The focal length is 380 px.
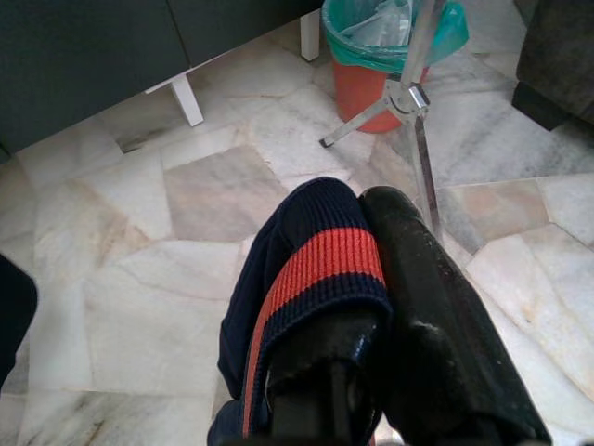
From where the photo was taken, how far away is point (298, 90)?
3.213ft

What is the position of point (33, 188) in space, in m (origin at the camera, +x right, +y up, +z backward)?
(-0.622, 0.070, -0.878)

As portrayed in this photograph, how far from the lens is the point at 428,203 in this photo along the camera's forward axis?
2.046ft

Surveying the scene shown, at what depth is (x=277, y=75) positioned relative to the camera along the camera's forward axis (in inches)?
39.79

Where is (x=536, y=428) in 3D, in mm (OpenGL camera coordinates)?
(39, -34, -62)

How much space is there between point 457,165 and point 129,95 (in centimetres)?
69.4

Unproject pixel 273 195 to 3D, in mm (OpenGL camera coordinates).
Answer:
(-57, 50, -830)

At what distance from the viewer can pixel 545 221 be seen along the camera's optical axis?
2.517 feet

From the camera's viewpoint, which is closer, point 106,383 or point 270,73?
point 106,383

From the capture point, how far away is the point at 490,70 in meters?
0.980

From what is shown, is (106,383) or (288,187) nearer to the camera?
(106,383)

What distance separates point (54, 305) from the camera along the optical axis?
29.05 inches

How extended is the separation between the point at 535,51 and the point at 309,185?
36.87 inches

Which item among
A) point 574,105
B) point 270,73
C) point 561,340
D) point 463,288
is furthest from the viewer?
point 270,73

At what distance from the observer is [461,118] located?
2.978 feet

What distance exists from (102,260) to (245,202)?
0.320 meters

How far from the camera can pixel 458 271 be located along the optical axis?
66mm

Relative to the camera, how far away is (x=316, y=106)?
0.949 metres

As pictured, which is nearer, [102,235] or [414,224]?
[414,224]

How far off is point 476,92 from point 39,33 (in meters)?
0.914

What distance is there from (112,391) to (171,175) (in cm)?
45.9

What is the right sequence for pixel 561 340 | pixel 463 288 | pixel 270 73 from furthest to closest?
pixel 270 73, pixel 561 340, pixel 463 288

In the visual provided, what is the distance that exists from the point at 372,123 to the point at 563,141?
44.0cm
